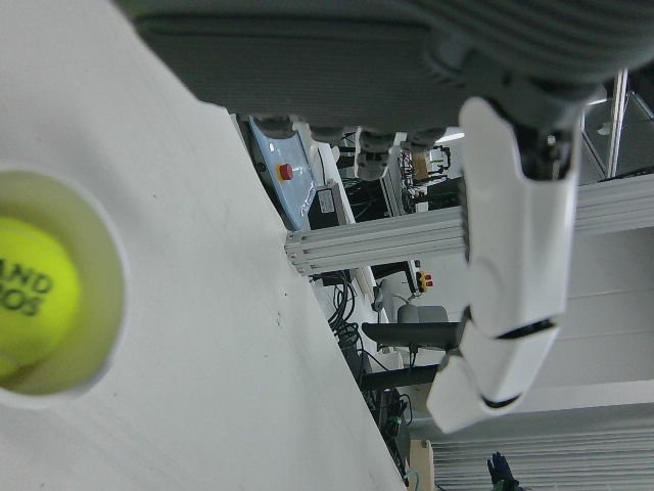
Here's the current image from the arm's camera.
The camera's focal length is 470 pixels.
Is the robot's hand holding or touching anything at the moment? No, the hand doesn't appear to be holding or touching anything.
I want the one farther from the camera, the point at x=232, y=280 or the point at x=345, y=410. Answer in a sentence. The point at x=345, y=410 is farther.
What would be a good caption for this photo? A robot hand hovers over a white table in a workshop-like room, with a bright yellow-green ball in a cup nearby.
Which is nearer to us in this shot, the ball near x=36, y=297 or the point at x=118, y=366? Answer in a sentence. The ball near x=36, y=297 is nearer.
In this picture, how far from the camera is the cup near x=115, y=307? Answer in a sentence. The camera is 8.9in from the cup near x=115, y=307.
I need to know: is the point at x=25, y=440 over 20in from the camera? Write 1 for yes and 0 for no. 0
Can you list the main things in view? There's a white and dark grey robot hand, a pale cup with a yellow-green ball in it, a white tabletop, a metal frame bar, a red button, and cables in the background.
